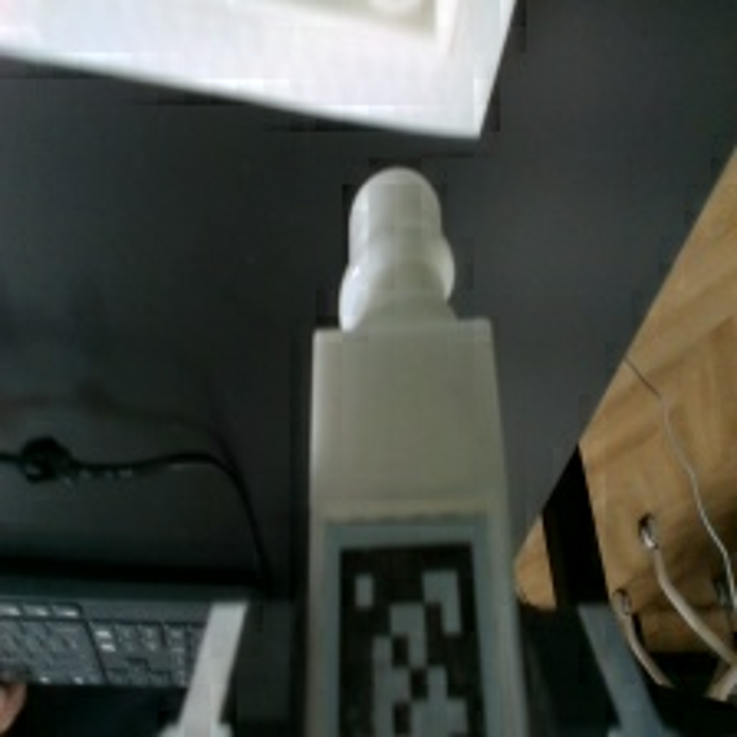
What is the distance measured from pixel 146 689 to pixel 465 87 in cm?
49.4

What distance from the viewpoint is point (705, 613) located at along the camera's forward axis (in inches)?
94.70

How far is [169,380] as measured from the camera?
12.82 inches

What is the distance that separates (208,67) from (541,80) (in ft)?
0.481

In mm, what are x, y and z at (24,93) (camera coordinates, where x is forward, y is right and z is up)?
(228, -153, 66)

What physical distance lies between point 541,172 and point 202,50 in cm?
16.6

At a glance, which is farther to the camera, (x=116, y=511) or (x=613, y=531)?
(x=613, y=531)

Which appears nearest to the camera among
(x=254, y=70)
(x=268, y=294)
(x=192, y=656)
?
(x=254, y=70)

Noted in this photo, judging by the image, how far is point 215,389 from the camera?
0.333 metres

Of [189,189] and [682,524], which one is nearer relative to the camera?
[189,189]

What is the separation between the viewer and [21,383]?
317mm

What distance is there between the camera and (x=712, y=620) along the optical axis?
238.3cm

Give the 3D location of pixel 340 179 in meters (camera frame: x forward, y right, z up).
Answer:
(0.260, -0.017, 0.052)

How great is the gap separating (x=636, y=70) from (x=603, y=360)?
130 mm

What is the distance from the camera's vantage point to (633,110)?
25.2 centimetres

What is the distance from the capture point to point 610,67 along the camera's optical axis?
0.788 ft

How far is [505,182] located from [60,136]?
0.699 feet

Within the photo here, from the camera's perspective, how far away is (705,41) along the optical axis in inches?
9.33

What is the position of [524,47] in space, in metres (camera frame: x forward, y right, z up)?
(0.232, 0.067, 0.079)

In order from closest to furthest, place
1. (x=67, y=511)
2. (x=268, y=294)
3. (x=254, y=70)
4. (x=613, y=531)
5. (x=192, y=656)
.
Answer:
(x=254, y=70) < (x=268, y=294) < (x=67, y=511) < (x=192, y=656) < (x=613, y=531)

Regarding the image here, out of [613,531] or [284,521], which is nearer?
[284,521]

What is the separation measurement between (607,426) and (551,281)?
61.97 inches

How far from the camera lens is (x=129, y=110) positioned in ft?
0.771
